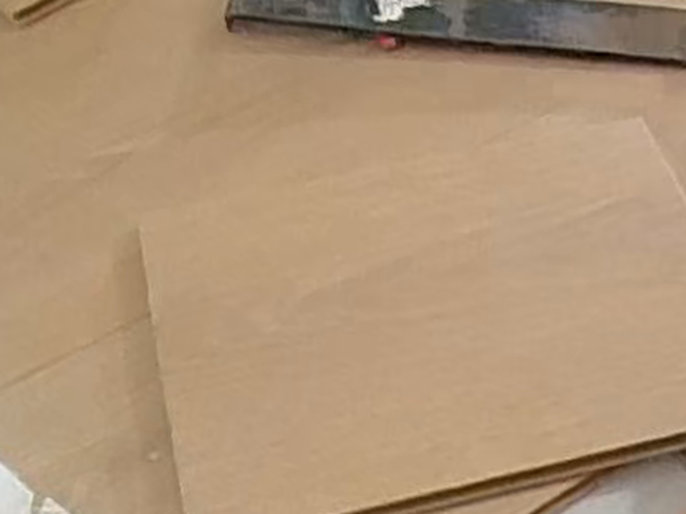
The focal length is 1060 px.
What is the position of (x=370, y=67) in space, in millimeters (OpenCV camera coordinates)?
(18, -120, 676)

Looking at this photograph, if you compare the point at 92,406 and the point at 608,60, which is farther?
the point at 608,60

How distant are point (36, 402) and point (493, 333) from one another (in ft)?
0.78

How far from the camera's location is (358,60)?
67.8 centimetres

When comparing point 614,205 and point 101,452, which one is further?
point 614,205

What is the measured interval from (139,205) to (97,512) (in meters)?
0.19

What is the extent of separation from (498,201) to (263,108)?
16.2cm

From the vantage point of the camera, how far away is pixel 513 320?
0.55 meters

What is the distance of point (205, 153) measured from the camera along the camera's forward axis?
2.104 ft

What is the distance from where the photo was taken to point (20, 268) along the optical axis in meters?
0.59

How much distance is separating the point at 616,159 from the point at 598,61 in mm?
83

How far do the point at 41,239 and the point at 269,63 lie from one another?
185 millimetres

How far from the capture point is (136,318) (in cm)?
56.8

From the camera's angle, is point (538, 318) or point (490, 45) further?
point (490, 45)

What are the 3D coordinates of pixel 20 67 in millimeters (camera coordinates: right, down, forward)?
(-205, -121, 683)

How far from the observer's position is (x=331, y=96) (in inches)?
26.14

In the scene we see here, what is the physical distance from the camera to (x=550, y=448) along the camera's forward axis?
0.51 m

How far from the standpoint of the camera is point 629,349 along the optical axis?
0.54 metres

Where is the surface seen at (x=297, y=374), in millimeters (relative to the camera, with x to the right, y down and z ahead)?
(-23, 60, 536)

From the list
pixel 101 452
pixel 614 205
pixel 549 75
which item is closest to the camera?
pixel 101 452

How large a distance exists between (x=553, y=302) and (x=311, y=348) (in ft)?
0.43

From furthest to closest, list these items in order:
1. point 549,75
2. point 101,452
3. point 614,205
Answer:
point 549,75 > point 614,205 > point 101,452

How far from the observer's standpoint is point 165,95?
67.4cm
